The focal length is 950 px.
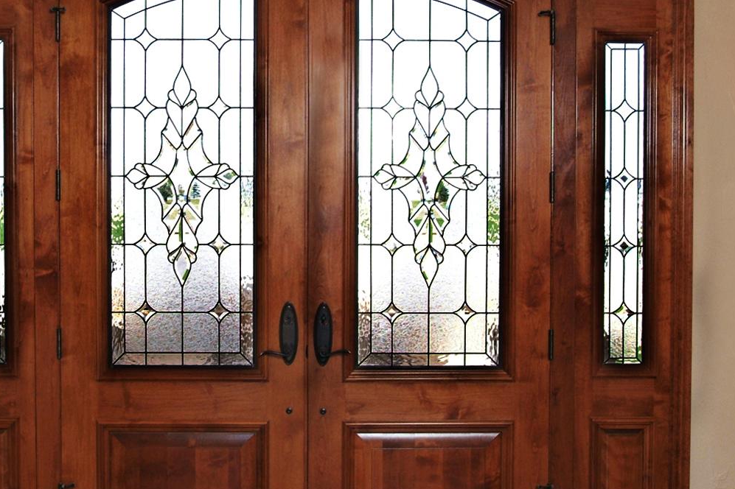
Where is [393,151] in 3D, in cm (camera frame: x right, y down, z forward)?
(10, -37, 378)

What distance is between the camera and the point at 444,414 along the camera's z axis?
3784 mm

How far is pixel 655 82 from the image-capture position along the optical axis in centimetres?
385

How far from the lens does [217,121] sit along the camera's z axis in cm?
373

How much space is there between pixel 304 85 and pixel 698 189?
63.6 inches

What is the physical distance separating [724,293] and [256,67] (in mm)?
2066

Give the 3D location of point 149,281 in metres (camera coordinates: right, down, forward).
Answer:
(-0.86, 0.15, 3.71)

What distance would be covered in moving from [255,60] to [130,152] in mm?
613

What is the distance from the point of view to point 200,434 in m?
3.73

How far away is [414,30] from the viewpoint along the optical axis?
3.80 meters

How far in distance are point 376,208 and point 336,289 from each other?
1.16 ft

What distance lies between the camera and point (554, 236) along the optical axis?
150 inches

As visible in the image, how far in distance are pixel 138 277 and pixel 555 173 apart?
169 cm

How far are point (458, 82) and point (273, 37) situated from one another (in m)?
0.75

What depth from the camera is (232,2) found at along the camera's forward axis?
12.3 ft

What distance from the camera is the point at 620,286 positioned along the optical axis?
3858 millimetres

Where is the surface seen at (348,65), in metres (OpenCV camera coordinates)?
(-0.08, -0.70, 3.75)

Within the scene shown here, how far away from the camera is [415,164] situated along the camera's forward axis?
12.4ft
